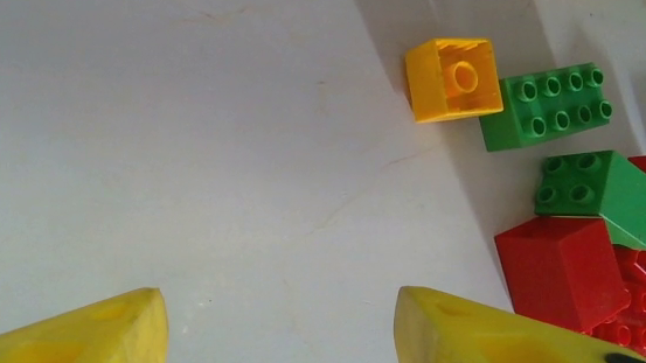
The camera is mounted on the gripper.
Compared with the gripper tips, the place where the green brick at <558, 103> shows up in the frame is higher.
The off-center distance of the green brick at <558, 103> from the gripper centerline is 12.9 centimeters right.
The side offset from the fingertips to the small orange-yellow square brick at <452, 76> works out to 7.1 centimeters right.
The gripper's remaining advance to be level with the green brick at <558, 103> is 12.8 centimeters.
